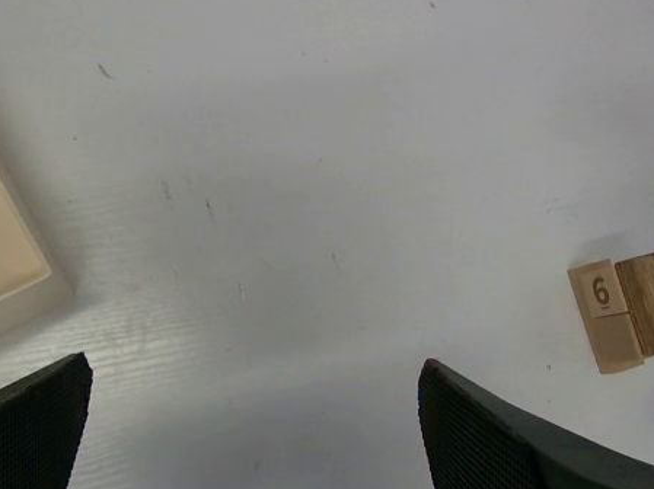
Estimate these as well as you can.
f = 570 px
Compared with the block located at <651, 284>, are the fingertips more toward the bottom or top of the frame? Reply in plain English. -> The fingertips are nearer the bottom of the frame than the block located at <651, 284>.
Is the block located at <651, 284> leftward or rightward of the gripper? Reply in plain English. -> The lateral correction needed for the block located at <651, 284> is to the right.
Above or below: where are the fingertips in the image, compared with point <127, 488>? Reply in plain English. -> The fingertips appear above point <127, 488> in the image.
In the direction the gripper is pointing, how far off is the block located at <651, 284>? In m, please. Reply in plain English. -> The approach-axis offset between the TCP and the block located at <651, 284> is 0.142 m.
